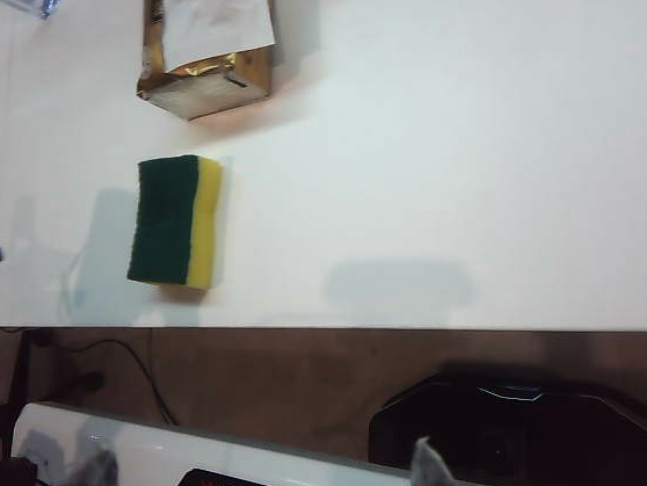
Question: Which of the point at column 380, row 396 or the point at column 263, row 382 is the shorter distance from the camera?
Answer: the point at column 380, row 396

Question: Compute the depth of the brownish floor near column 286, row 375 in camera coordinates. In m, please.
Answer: roughly 1.262 m

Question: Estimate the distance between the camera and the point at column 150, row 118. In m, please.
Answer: roughly 0.497 m

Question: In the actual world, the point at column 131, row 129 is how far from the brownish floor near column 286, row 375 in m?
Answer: roughly 0.868 m

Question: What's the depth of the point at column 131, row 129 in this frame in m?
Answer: roughly 0.514 m

